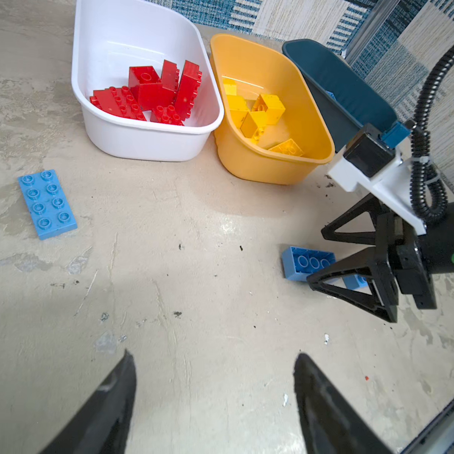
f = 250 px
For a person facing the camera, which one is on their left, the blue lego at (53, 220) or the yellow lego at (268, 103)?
the yellow lego
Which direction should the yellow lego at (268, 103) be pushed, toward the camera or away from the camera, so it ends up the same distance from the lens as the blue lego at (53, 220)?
toward the camera
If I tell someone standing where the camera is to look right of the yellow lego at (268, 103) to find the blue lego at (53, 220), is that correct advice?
no
